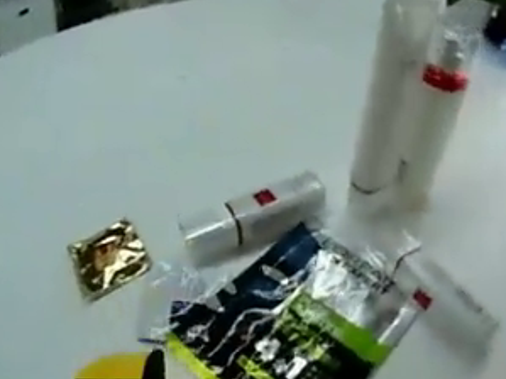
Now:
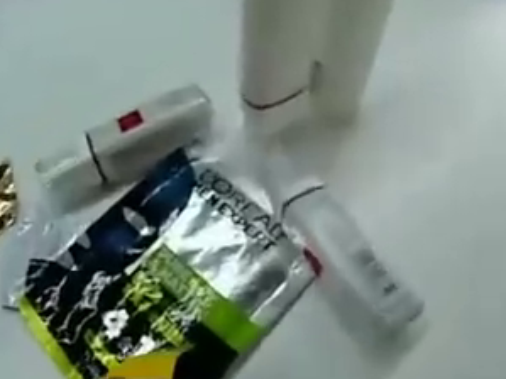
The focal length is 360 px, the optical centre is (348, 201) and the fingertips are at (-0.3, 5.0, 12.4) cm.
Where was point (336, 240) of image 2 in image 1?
[438, 282]
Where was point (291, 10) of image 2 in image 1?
[398, 124]
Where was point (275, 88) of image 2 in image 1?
[379, 178]
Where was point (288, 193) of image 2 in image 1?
[400, 252]
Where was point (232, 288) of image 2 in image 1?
[362, 320]
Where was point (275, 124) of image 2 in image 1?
[374, 205]
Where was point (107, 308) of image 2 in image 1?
[258, 339]
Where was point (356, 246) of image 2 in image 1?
[454, 284]
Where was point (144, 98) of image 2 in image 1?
[269, 180]
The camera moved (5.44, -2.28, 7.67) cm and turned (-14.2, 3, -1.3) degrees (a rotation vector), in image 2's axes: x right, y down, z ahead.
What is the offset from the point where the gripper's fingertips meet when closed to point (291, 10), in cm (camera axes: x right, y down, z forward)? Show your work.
Match in image 1: (398, 124)
Lens distortion: too large to triangulate
Estimated depth ≈ 16.2 cm
Right of the camera ≈ -2.9 cm
Down from the camera ≈ -9.6 cm
From the fingertips = (right, down, depth) − fingertips = (-2.9, -9.6, 16.2) − (-0.3, 5.0, 12.4) = (-2.6, -14.6, 3.8) cm
Between the fingers? no
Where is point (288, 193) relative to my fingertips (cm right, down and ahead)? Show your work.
Match in image 1: (400, 252)
Lens distortion: small
With the camera's turn undone = (400, 252) rotated by (14.2, -3, 1.3) degrees = (380, 163)
Disparity in x = 380 − 288 = 92 px
Pixels from centre = 380 − 348 = 32 px
Depth = (focal length × move right − pixels from centre × move ahead) ÷ disparity = (360 × 5.44 − 32 × 7.67) ÷ 92 = (1958.4 − 245.44) ÷ 92 = 1712.96 ÷ 92 = 18.6 cm
Right of the camera = (x − centre x) × depth ÷ focal length = (288 − 348) × 18.6 ÷ 360 = -3.1 cm
Down from the camera = (y − centre y) × depth ÷ focal length = (193 − 201) × 18.6 ÷ 360 = -0.4 cm
From the fingertips = (right, down, depth) − fingertips = (-3.1, -0.4, 18.6) − (-0.3, 5.0, 12.4) = (-2.8, -5.4, 6.2) cm
Between the fingers? no
